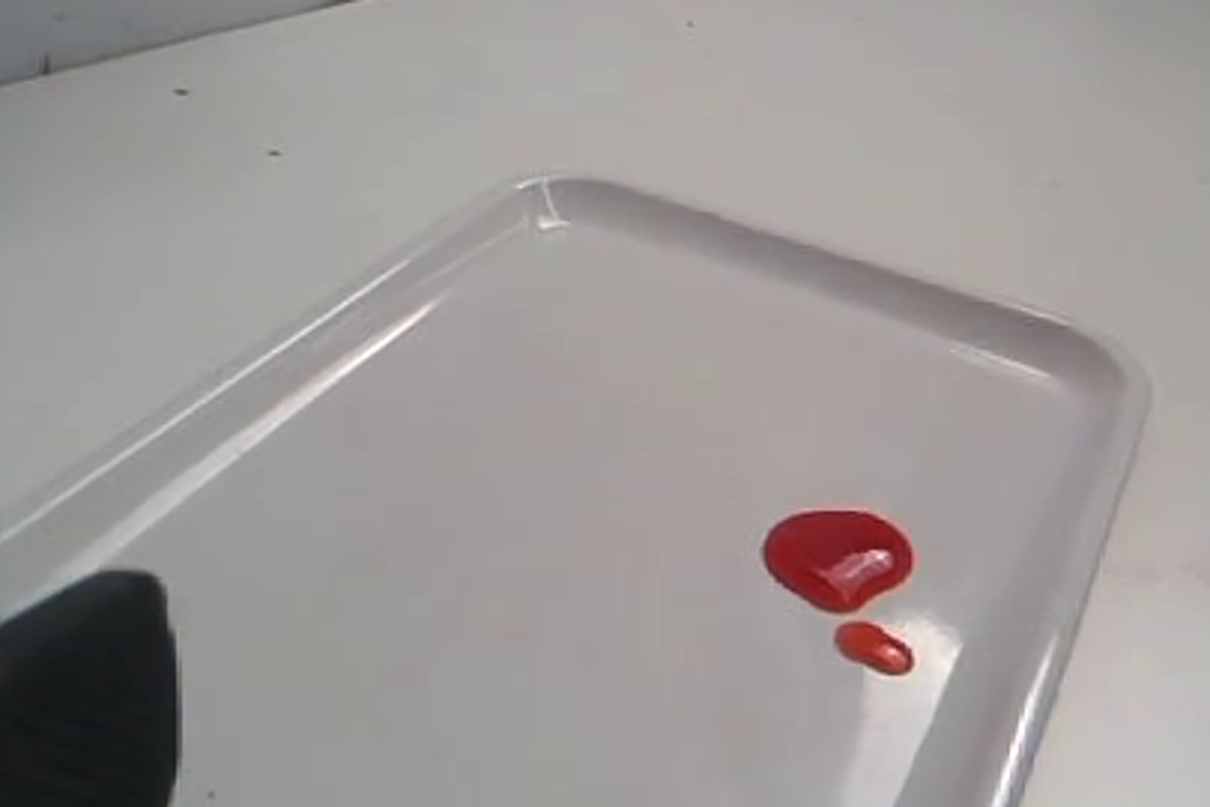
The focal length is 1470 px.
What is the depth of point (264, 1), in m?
0.531
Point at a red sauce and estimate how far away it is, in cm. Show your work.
Pixel: (838, 560)
Endpoints: (766, 561), (912, 561)
Apparent size = 912 - 766 = 146 px
Actual size ≈ 3.4 cm
Depth = focal length × actual size / apparent size = 1470 × 3.4 / 146 = 34.2 cm
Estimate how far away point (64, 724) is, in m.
0.087
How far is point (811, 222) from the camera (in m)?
0.470
